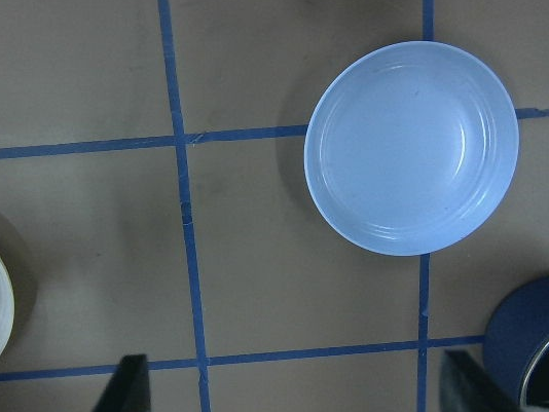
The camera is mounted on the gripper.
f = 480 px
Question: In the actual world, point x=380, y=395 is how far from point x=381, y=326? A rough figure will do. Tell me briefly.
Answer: A string stretched from point x=380, y=395 to point x=381, y=326 would measure 3 in.

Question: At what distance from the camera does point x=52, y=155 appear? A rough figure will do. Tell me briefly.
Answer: Seen from the camera, point x=52, y=155 lies at a depth of 18 in.

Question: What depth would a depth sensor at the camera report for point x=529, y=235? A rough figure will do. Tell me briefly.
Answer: Looking through the camera, point x=529, y=235 is about 20 in away.

